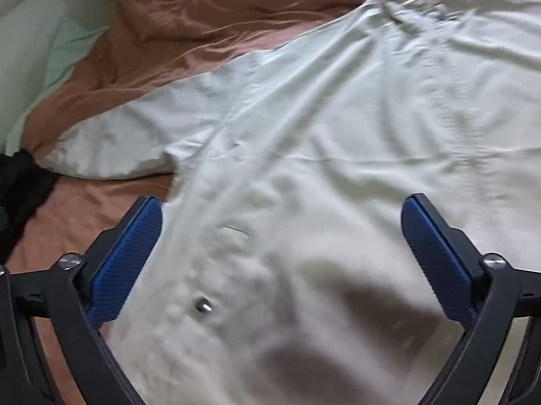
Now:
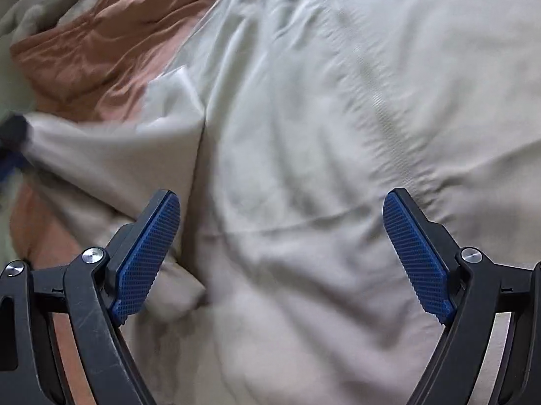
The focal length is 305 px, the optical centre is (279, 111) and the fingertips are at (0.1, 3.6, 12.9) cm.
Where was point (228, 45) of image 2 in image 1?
[349, 47]
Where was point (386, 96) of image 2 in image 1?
[462, 106]
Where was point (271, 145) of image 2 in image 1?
[376, 114]
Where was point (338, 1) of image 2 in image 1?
[439, 49]
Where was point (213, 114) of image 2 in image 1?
[327, 85]
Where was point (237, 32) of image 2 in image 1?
[361, 41]
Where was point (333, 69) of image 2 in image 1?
[429, 84]
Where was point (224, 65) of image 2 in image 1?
[343, 59]
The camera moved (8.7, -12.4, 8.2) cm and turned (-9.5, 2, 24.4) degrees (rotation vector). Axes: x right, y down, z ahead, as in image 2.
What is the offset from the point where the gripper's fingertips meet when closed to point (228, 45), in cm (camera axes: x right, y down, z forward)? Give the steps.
In image 1: (349, 47)
Lens distortion: small
With the camera's turn undone = (349, 47) rotated by (9.5, -2, -24.4) degrees = (297, -29)
Parallax in y = -29 − 45 = -74 px
Pixels from centre = -29 − 111 = -140 px
Depth = (focal length × move down − pixels from centre × move ahead) ÷ parallax = (305 × (-12.4) − (-140) × 8.2) ÷ (-74) = (-3782 − (-1148)) ÷ (-74) = -2634 ÷ (-74) = 35.6 cm
Right of the camera ≈ -6.2 cm
Down from the camera ≈ -7.9 cm
Offset = (right, down, depth) − fingertips = (-6.2, -7.9, 35.6) − (0.1, 3.6, 12.9) = (-6.3, -11.5, 22.7) cm
Between the fingers? no
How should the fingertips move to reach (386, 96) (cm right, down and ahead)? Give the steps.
In image 1: (462, 106)
Lens distortion: too large to triangulate
Estimated depth ≈ 21.1 cm
Right of the camera ≈ 7.7 cm
Down from the camera ≈ -1.1 cm
Offset = (right, down, depth) − fingertips = (7.7, -1.1, 21.1) − (0.1, 3.6, 12.9) = (7.6, -4.7, 8.2) cm
Between the fingers? no
